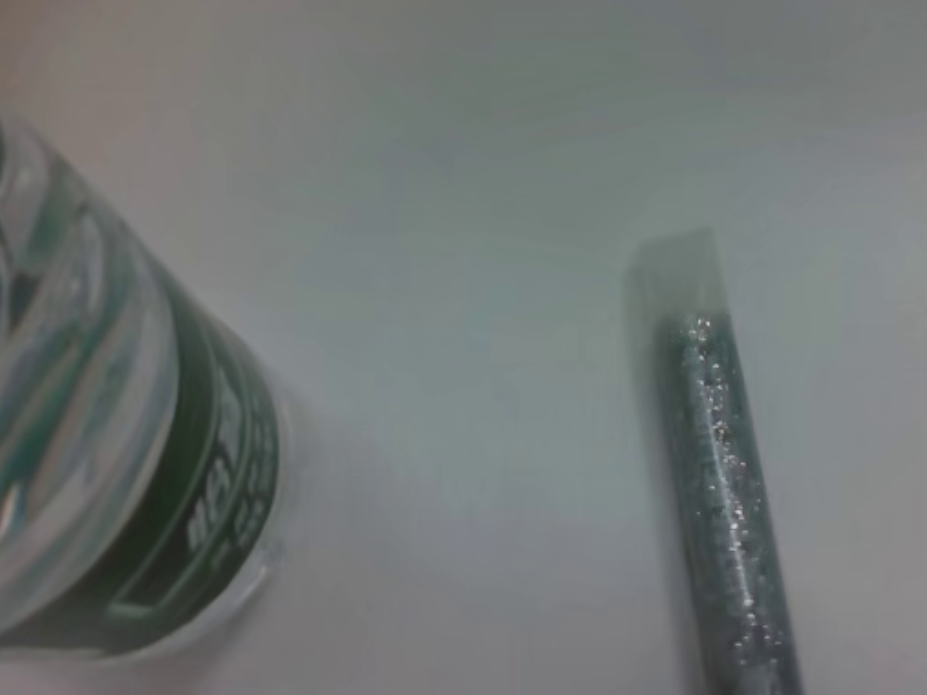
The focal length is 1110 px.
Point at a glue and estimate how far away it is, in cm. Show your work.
Pixel: (721, 494)
Endpoints: (668, 477), (759, 460)
Apparent size = sqrt((759 - 668)^2 + (477 - 460)^2) = 93 px
Physical size ≈ 1.7 cm
Depth = focal length * physical size / apparent size = 1110 * 1.7 / 93 = 20.3 cm
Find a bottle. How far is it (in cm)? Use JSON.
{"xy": [72, 439], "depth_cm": 11.1}
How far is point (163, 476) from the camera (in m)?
0.132
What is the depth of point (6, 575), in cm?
11.3
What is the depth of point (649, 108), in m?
0.228
